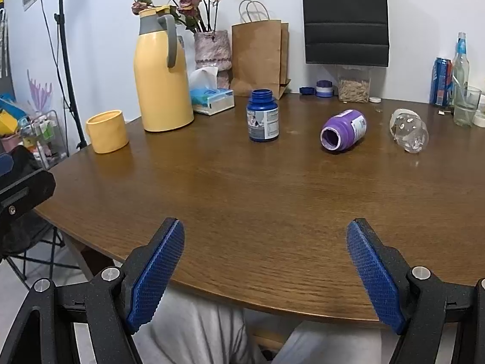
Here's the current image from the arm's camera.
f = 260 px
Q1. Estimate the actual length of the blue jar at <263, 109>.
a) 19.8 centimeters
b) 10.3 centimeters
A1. b) 10.3 centimeters

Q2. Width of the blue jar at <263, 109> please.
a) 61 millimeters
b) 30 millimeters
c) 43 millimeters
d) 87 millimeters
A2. a) 61 millimeters

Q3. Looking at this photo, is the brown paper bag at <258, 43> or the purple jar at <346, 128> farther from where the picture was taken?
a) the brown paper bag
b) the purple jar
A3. a) the brown paper bag

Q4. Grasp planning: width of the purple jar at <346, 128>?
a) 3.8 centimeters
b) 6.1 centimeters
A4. b) 6.1 centimeters

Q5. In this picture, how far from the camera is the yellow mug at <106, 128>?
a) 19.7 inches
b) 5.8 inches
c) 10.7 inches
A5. a) 19.7 inches

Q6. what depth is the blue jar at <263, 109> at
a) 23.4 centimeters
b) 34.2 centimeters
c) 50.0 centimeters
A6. c) 50.0 centimeters

